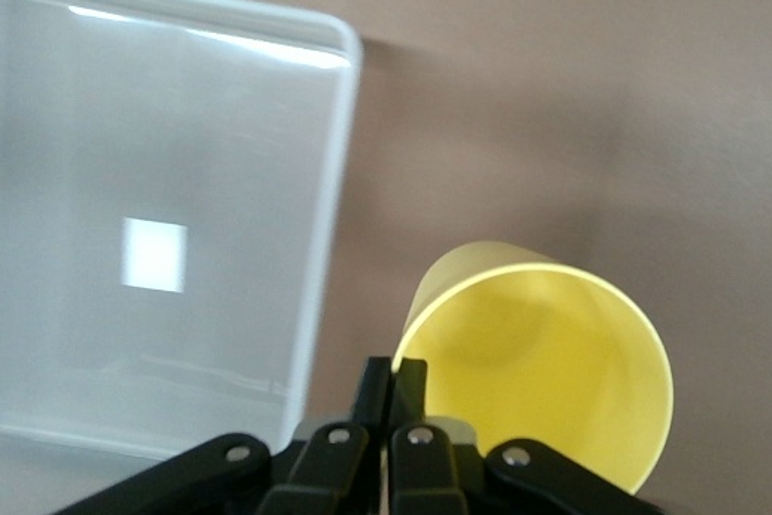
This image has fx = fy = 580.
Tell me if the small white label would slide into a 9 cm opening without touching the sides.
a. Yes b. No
a.
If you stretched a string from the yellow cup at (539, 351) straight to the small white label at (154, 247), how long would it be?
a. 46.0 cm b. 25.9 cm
b.
